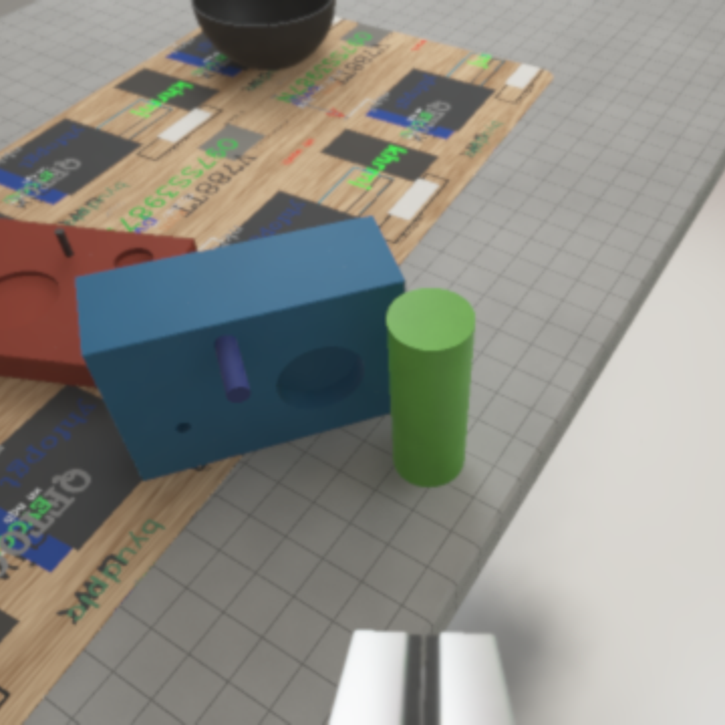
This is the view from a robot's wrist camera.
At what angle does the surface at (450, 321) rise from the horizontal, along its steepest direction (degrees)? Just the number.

0

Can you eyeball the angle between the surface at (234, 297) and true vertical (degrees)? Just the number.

90

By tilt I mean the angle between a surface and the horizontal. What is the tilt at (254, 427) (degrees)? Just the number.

90

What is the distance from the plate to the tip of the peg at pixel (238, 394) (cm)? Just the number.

2.5

